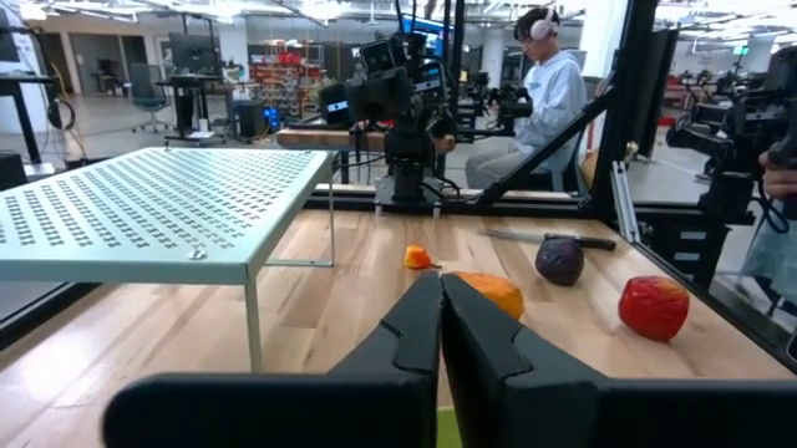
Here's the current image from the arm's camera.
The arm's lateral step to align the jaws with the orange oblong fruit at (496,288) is 8.4 centimeters to the right.
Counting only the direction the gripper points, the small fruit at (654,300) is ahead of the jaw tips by 25.1 centimeters.
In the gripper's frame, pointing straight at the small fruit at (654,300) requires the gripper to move down.
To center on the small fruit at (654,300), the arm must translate right.
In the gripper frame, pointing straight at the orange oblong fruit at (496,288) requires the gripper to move down.
